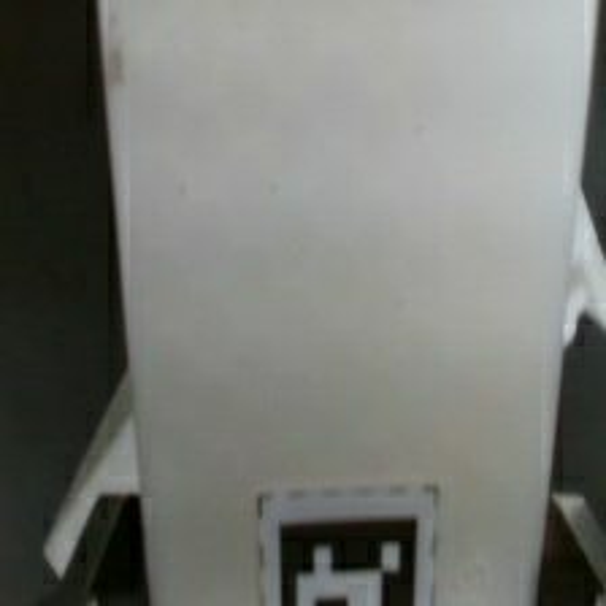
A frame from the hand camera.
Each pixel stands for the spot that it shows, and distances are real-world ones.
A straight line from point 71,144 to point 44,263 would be 0.039 meters long.
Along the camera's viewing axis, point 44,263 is 0.221 meters out.
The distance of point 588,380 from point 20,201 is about 0.306 meters.
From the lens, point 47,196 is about 0.215 meters away.
